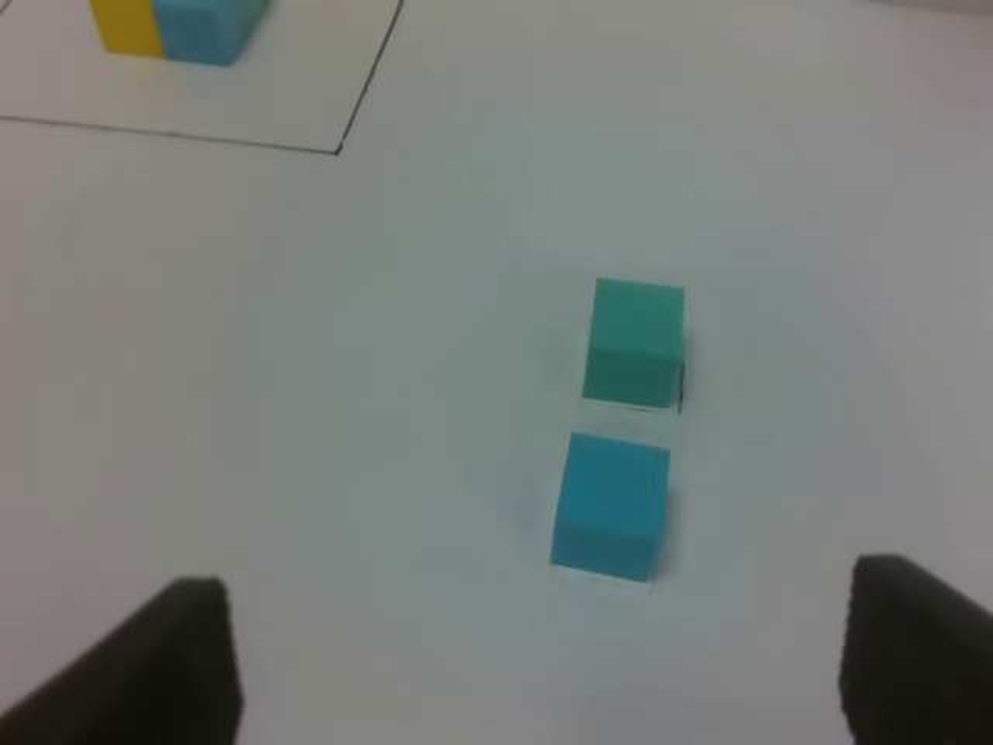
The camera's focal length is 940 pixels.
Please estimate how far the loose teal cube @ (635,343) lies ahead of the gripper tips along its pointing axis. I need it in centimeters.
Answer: Approximately 28.1 cm.
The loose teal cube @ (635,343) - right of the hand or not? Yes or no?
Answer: Yes.
